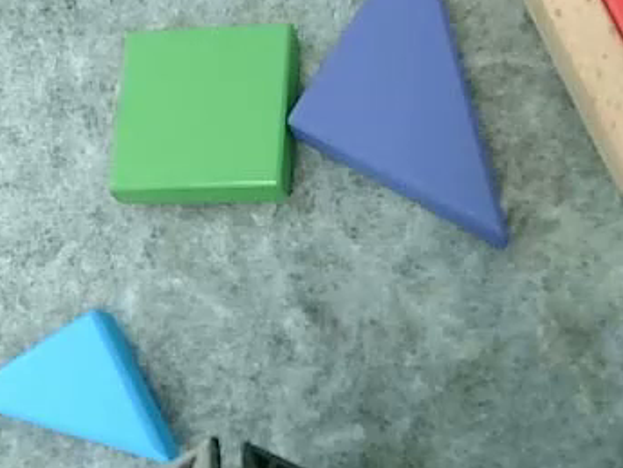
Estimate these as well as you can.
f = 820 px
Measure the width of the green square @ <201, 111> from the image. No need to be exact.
4 centimeters
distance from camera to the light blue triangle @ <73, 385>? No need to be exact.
15 centimeters
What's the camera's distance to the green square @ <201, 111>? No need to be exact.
16 centimeters
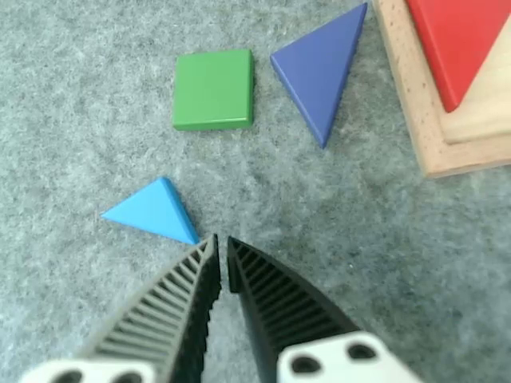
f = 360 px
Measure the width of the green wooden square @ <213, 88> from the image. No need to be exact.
4 centimeters
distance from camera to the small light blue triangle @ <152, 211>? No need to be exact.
16 centimeters
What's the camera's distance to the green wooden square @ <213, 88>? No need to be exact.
16 centimeters
